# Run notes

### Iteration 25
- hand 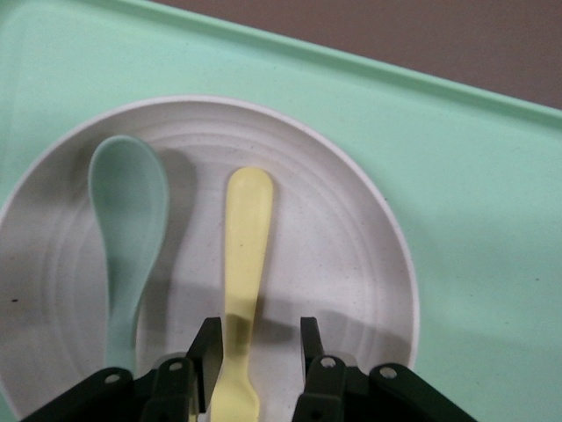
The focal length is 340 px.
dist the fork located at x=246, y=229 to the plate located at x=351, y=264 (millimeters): 57
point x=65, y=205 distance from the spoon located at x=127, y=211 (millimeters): 30
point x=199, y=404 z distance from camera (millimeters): 122

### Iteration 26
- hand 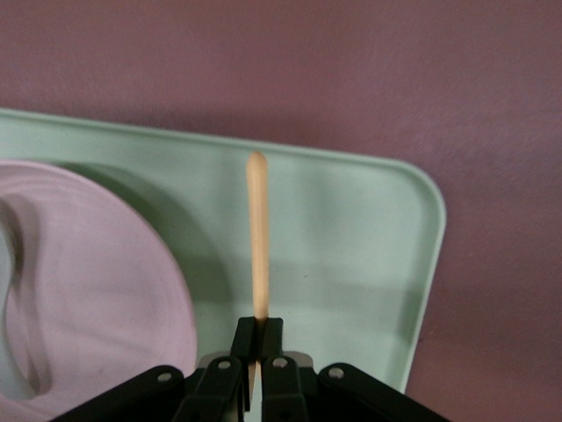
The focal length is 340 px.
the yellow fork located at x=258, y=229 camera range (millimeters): 151
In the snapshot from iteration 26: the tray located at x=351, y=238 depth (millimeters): 202

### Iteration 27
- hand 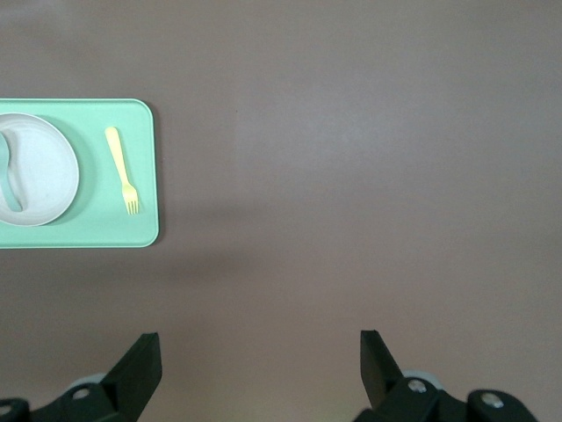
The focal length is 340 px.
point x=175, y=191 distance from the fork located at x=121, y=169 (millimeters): 102
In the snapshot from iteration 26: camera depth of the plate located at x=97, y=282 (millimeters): 223
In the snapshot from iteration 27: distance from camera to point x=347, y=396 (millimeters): 689
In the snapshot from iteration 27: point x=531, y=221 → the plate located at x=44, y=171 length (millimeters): 914
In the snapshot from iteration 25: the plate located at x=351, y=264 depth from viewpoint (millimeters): 173
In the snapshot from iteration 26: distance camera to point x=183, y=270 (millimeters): 217
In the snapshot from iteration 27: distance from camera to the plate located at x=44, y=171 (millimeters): 608
